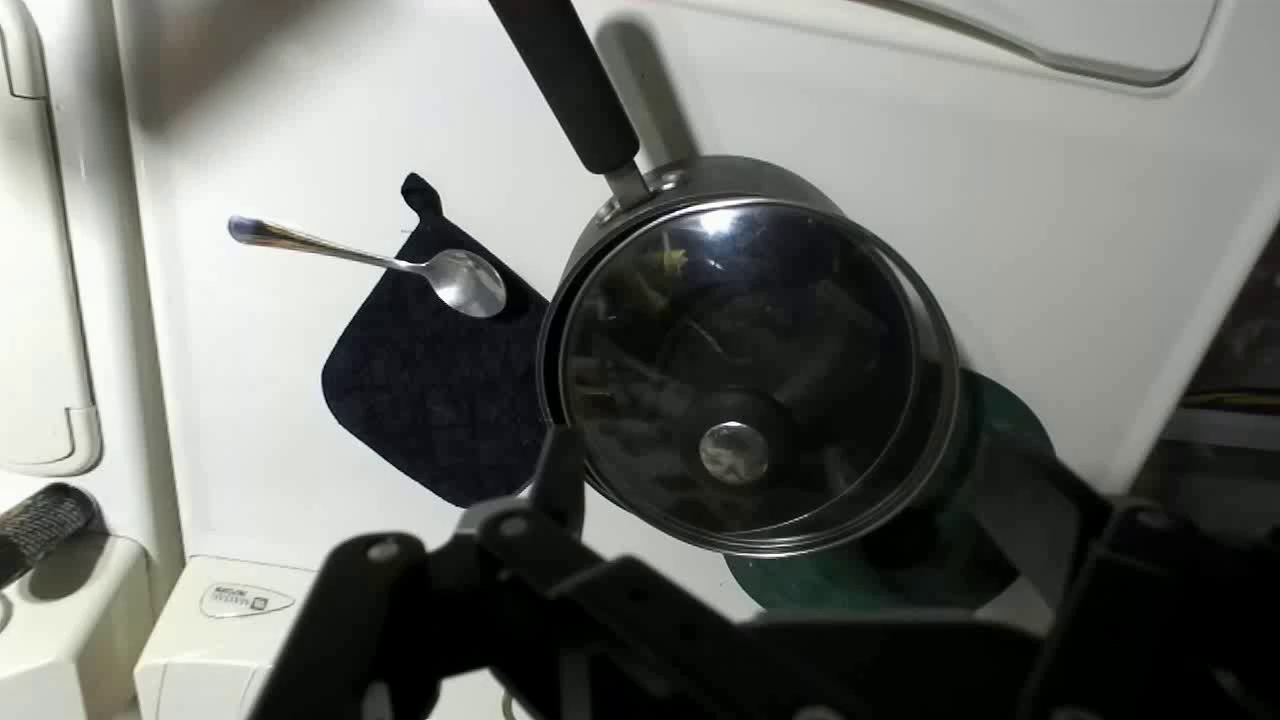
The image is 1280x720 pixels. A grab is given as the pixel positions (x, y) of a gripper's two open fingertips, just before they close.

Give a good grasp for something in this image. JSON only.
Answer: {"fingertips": [[451, 314], [492, 239]]}

